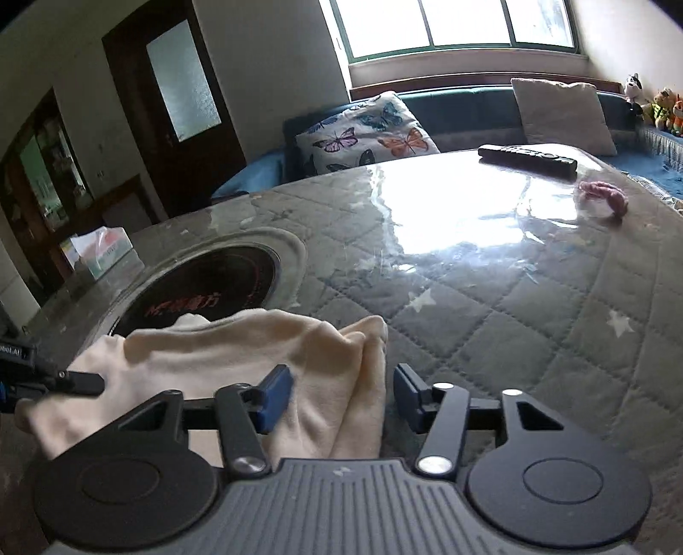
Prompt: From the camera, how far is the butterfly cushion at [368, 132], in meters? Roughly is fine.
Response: 1.39 m

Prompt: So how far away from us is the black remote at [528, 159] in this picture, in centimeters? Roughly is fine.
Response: 38 cm

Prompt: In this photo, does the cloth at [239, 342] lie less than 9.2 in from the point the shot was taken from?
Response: yes

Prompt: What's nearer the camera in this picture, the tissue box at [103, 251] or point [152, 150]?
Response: the tissue box at [103, 251]

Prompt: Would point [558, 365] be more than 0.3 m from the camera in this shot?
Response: no

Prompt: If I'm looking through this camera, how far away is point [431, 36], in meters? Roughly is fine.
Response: 1.79 m

